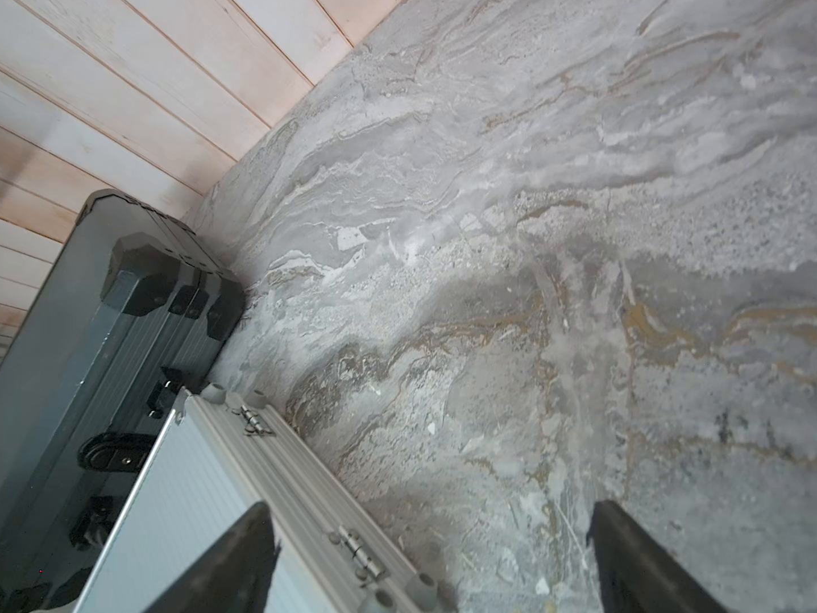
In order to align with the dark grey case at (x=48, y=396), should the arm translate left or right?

Left

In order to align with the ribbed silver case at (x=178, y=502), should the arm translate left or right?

Left

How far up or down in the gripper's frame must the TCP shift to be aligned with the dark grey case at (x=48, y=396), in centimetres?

10.0 centimetres down

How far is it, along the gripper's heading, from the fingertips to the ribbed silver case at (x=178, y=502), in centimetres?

8.9 centimetres

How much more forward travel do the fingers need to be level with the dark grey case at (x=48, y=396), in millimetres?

168 millimetres

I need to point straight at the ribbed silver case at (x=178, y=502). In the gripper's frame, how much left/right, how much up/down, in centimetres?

15.3 centimetres to the left and 10.9 centimetres down

